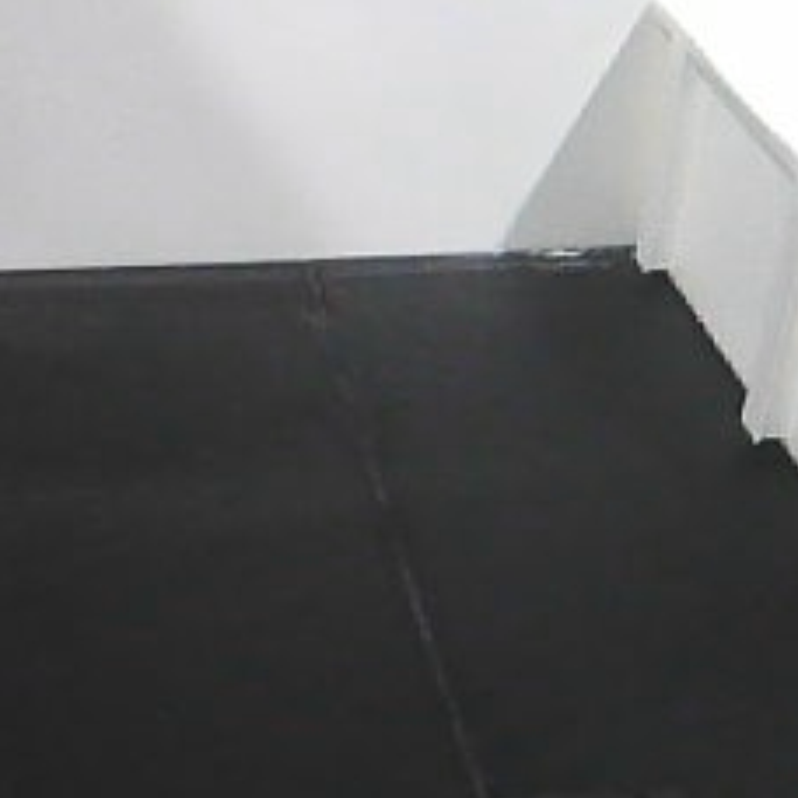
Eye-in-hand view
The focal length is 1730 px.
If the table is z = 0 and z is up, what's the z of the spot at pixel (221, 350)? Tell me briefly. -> Measured up from the table, the spot at pixel (221, 350) is at 0.0 cm.
